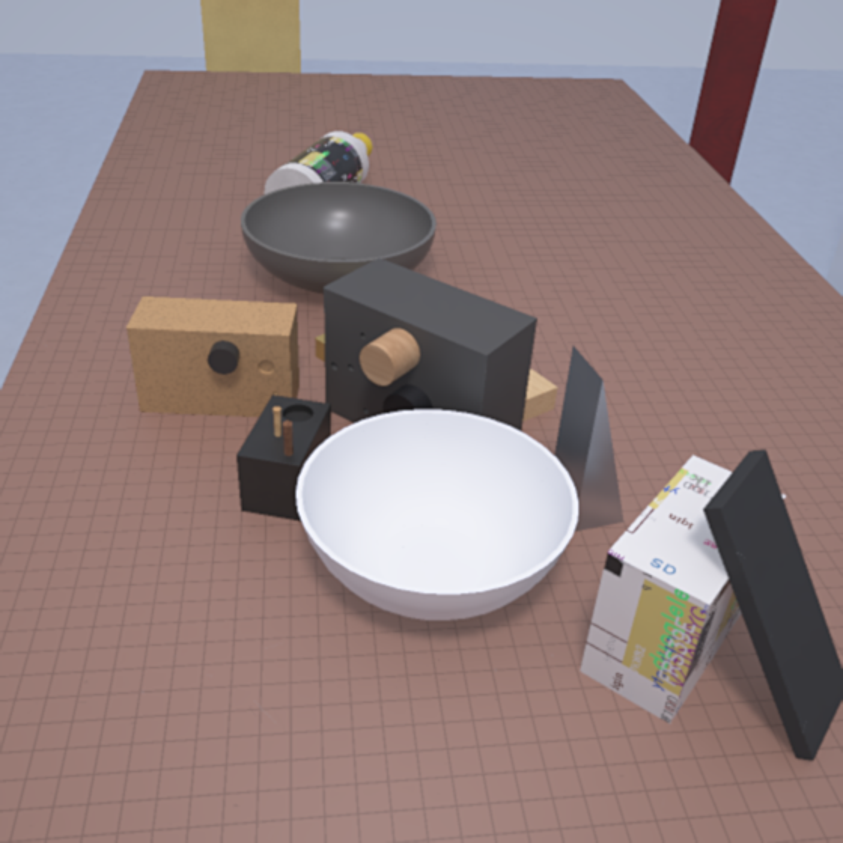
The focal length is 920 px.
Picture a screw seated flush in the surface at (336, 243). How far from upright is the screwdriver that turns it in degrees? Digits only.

31

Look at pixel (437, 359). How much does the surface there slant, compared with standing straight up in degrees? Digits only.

0

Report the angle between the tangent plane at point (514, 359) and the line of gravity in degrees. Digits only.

0

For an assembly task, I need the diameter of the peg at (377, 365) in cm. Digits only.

2.9

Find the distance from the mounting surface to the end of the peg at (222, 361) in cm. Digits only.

1.1

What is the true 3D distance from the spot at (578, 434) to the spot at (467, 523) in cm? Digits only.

9.3

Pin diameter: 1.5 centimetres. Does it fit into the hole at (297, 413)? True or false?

true

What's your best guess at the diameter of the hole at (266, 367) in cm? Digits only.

1.2

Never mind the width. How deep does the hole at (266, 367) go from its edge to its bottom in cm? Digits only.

0.3

